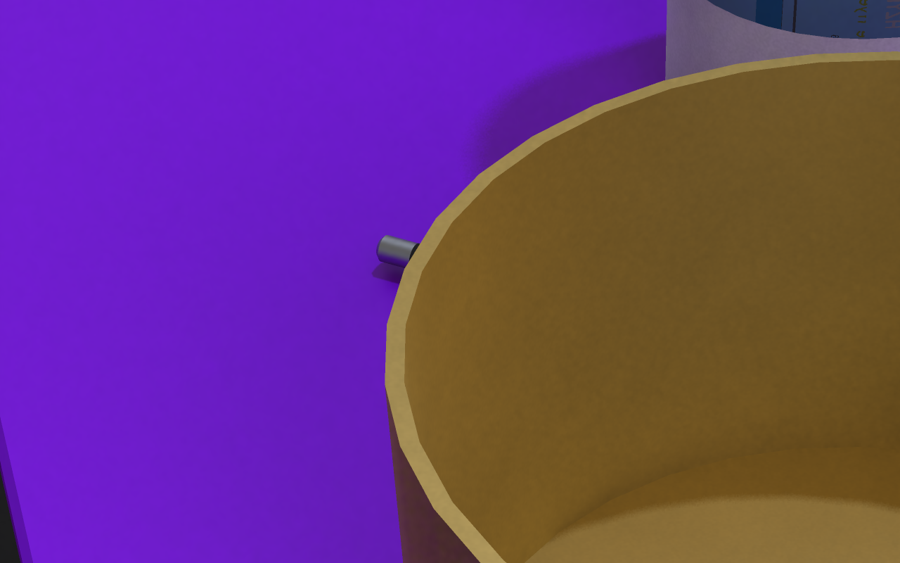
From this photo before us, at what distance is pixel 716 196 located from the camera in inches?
17.42

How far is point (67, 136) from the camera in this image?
0.59 metres

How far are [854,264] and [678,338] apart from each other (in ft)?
0.12

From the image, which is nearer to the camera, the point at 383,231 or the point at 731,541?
the point at 731,541

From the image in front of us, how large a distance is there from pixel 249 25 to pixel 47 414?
0.16m

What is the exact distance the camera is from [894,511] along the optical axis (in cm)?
46.7

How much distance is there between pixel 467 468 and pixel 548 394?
27 mm

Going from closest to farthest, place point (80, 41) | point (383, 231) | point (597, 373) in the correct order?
point (597, 373) < point (383, 231) < point (80, 41)

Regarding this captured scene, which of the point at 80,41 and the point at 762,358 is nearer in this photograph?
the point at 762,358

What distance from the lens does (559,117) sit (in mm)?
593

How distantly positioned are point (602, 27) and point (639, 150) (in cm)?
20.4

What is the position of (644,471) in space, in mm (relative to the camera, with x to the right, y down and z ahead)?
(39, 38, 473)

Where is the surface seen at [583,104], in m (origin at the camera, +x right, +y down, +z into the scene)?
(0.034, -0.045, 0.597)

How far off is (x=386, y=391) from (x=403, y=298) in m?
0.02

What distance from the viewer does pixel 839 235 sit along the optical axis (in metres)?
0.45

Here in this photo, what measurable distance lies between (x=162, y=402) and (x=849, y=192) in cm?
15.7

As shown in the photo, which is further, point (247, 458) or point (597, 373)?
point (247, 458)

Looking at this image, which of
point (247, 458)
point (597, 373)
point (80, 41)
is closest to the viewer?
point (597, 373)

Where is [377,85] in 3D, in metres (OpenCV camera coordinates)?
(-0.019, -0.051, 0.608)

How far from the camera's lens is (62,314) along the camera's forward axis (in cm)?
53.5

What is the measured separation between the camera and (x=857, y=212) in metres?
0.45

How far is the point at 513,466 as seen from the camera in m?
0.44

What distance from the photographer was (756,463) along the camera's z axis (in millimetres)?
480
